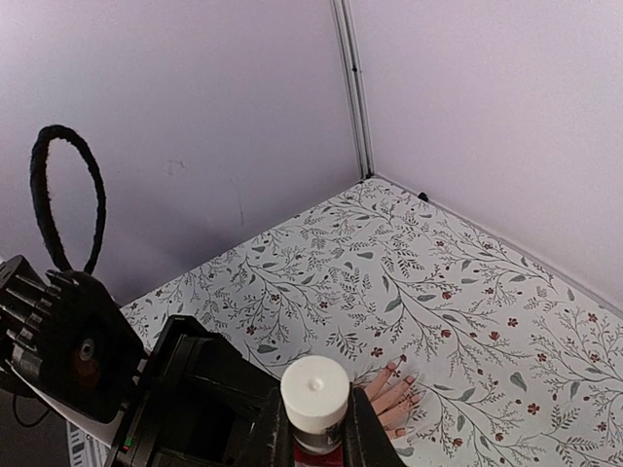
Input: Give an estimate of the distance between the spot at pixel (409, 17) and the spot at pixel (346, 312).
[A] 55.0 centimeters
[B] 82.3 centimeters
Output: A
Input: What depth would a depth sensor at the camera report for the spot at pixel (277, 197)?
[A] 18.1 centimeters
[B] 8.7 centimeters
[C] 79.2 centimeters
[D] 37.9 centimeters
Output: C
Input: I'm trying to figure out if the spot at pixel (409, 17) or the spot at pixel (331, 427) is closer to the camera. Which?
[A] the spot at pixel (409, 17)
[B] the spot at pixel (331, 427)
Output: B
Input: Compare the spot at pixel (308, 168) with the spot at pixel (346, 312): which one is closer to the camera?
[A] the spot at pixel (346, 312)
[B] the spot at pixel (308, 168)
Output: A
